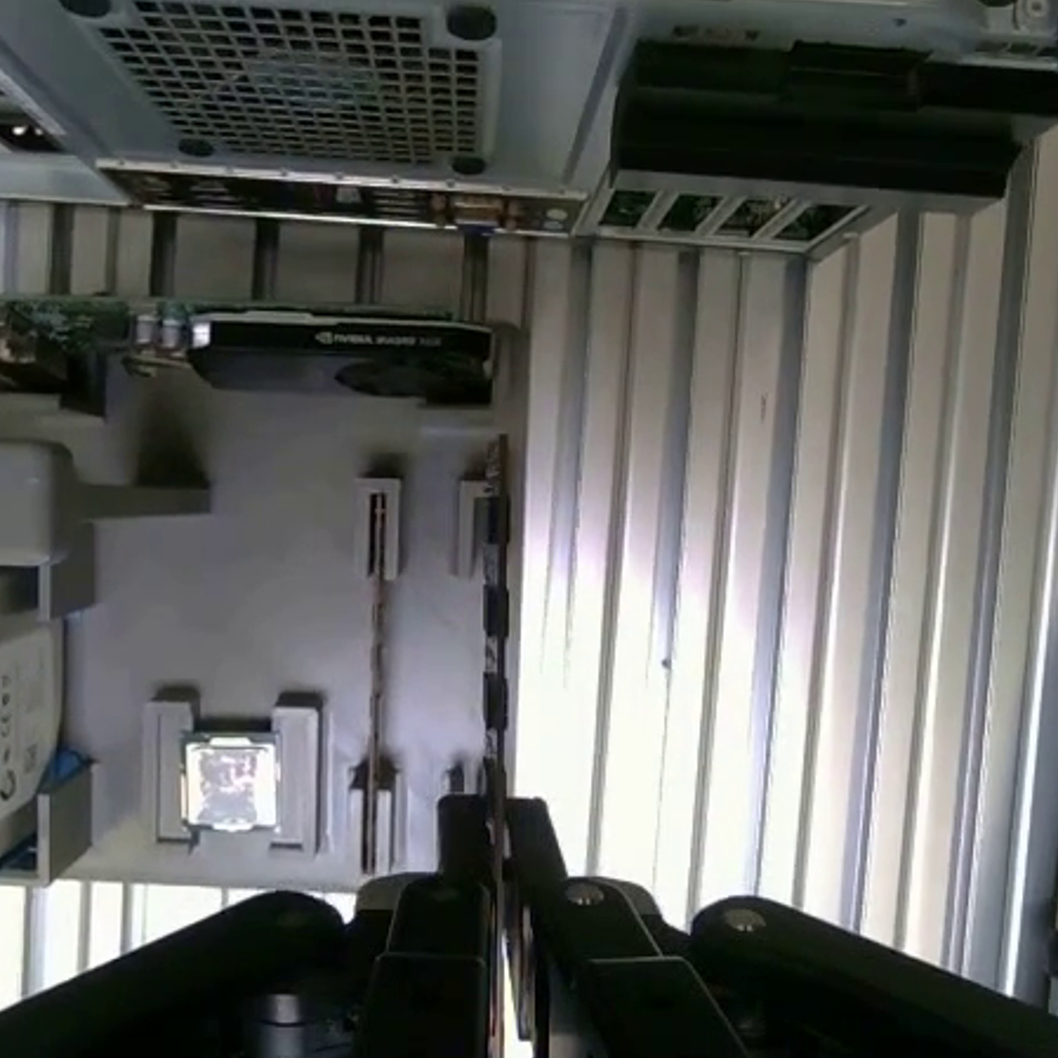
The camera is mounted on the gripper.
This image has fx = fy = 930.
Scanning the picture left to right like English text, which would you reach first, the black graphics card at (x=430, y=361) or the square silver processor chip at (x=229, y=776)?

the square silver processor chip

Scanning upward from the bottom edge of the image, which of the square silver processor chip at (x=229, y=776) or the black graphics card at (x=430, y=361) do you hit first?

the square silver processor chip

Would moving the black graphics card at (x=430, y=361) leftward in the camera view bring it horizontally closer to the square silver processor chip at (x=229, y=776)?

yes

